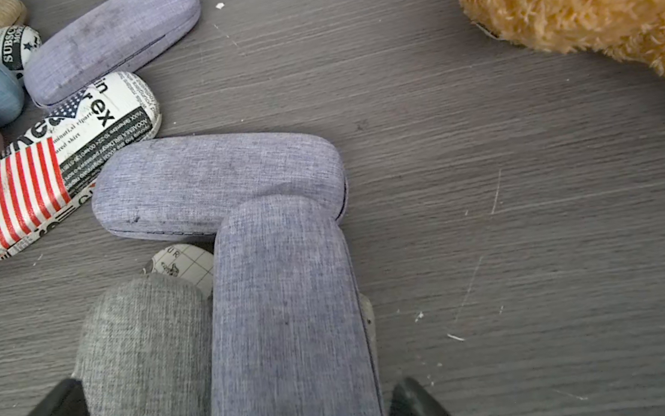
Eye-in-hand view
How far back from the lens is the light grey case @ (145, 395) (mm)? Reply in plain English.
Seen from the camera, the light grey case @ (145, 395) lies at a depth of 148 mm.
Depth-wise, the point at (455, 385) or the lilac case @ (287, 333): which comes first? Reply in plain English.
The nearer to the camera, of the point at (455, 385) and the lilac case @ (287, 333), is the lilac case @ (287, 333).
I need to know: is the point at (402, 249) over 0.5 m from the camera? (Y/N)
N.
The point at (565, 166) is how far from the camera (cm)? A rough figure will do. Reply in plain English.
The range from the camera to the point at (565, 166) is 26 cm.
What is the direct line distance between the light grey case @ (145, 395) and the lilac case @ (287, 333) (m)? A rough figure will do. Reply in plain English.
distance from the light grey case @ (145, 395) to the lilac case @ (287, 333) is roughly 0.06 m
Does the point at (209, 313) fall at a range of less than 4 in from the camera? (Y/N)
N.
